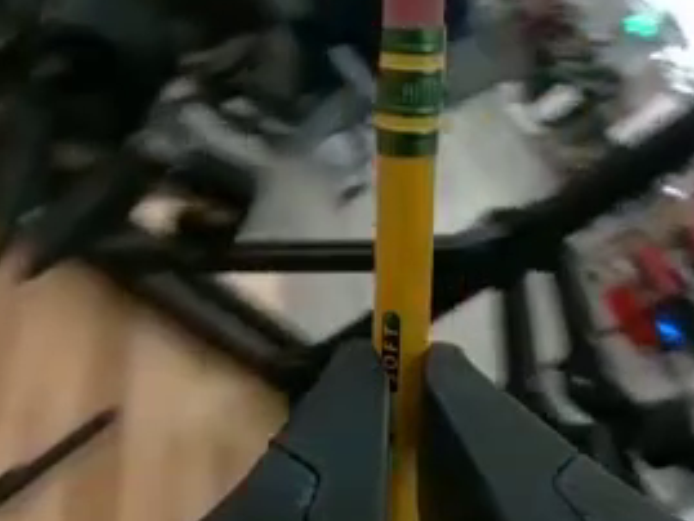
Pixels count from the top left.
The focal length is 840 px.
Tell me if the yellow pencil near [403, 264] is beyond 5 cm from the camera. yep
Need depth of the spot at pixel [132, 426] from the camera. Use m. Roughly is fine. 0.61 m
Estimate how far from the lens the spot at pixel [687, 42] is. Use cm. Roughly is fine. 479 cm
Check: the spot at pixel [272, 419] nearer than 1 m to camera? yep
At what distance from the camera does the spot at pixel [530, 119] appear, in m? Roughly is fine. 5.35 m
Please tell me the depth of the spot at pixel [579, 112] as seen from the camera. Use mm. 5196 mm
